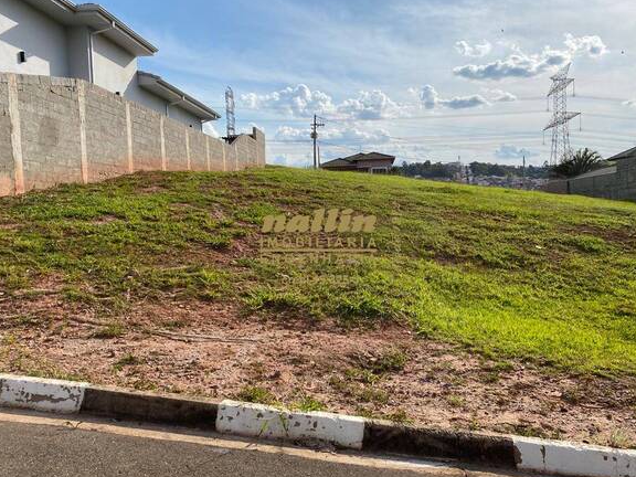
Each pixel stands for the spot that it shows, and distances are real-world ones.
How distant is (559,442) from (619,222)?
28.1 ft

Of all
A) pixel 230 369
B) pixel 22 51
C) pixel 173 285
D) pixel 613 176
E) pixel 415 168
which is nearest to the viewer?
pixel 230 369

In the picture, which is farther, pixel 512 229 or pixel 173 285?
pixel 512 229

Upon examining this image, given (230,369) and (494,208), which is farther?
(494,208)

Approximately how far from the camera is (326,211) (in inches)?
361

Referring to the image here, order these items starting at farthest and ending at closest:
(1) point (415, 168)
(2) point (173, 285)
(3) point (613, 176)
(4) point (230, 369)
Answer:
(1) point (415, 168), (3) point (613, 176), (2) point (173, 285), (4) point (230, 369)

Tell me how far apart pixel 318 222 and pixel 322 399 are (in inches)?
217

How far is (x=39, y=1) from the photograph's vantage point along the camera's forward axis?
1330cm

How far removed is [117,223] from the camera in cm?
707

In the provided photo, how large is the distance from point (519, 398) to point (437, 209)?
23.8 ft

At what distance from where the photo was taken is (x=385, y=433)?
286cm

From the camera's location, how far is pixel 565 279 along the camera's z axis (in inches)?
253

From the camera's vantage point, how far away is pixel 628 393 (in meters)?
3.38

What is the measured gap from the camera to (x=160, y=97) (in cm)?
2199

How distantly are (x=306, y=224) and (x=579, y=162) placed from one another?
39.2 m

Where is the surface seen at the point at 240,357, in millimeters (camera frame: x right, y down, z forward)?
(-627, 958, 3830)

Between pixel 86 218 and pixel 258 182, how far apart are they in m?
4.87

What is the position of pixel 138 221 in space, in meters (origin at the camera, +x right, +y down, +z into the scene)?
(-2.74, -0.26, 7.29)

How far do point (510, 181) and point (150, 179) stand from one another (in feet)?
147

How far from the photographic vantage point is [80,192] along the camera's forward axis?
346 inches

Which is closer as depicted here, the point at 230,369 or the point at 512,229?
the point at 230,369

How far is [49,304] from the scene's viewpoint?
461cm

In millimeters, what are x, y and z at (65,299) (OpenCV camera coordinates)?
(-2480, 603, 4710)
